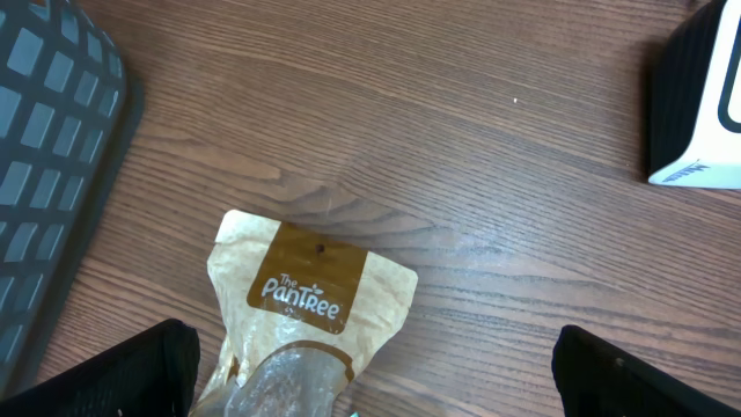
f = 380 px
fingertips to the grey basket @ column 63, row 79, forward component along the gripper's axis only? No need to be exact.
Around 17 centimeters to go.
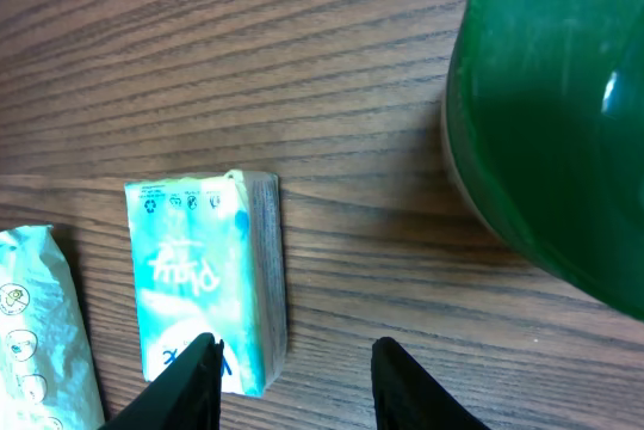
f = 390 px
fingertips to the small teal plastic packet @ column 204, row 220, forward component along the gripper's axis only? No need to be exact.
Around 4 centimeters to go.
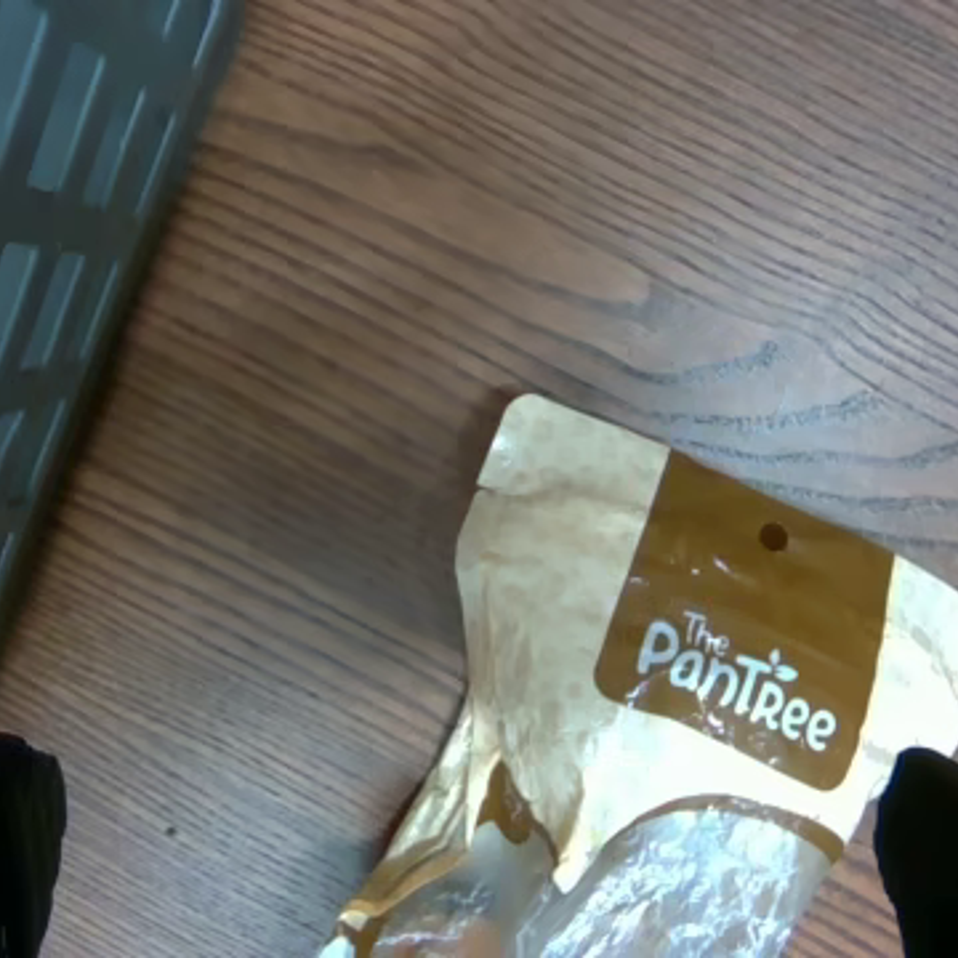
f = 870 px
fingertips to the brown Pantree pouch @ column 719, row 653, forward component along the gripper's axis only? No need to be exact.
Around 10 centimeters to go.
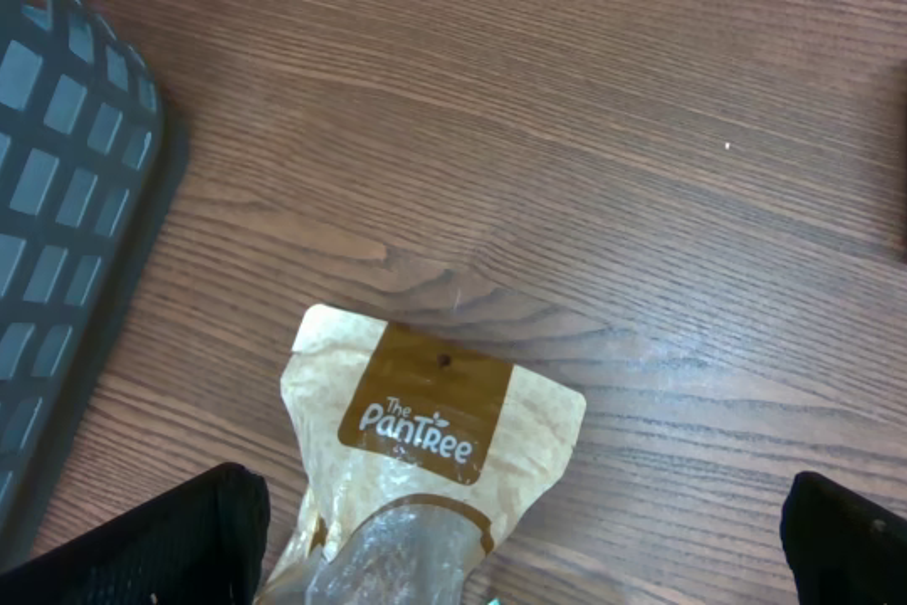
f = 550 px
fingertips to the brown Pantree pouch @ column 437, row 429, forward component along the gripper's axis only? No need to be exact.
Around 13 centimeters to go.
